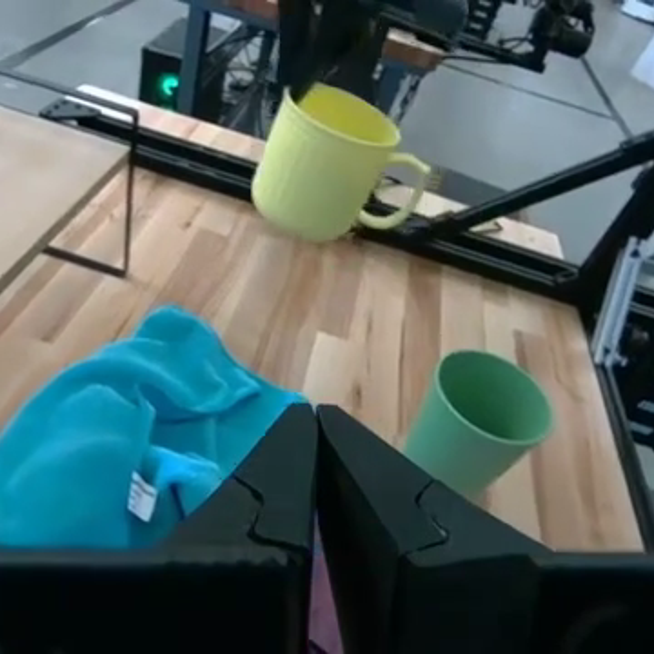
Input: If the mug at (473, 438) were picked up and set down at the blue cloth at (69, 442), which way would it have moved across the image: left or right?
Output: left
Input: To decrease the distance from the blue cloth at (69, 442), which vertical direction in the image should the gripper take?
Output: down
